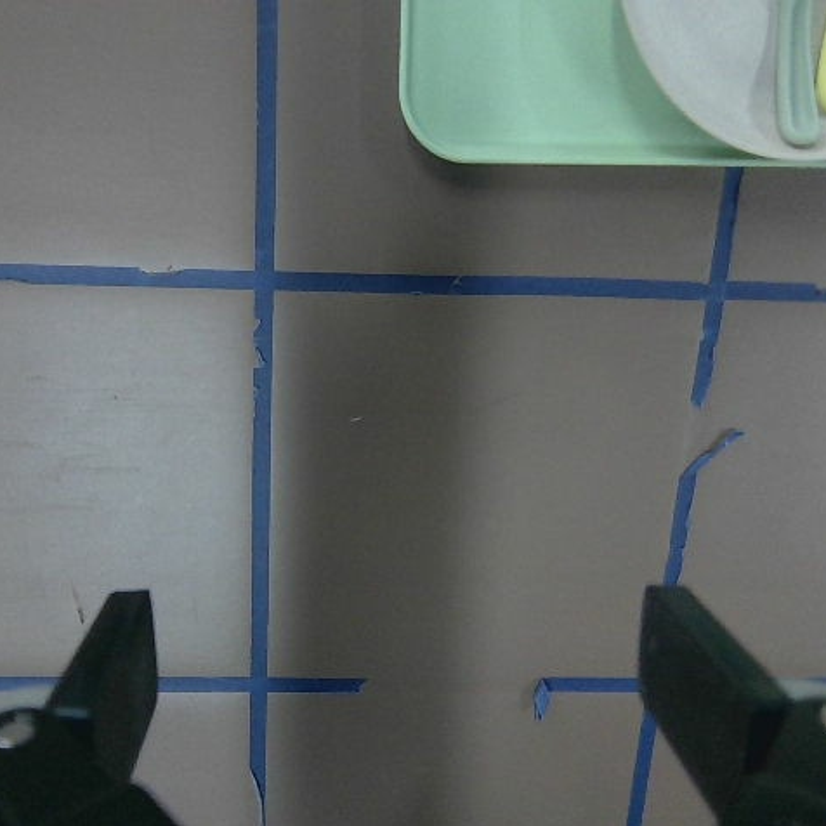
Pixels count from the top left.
Estimate how far the plate seen at (710, 51) sits to the left or right of the gripper tips.
=> Right 164 millimetres.
If the hand keeps moving straight where it points, how far until the fingertips are level with the plate seen at (710, 51)?
=> 277 millimetres.
In the gripper frame, how far must I translate up or down so I'm aligned with the plate seen at (710, 51)?
=> Up 163 millimetres.
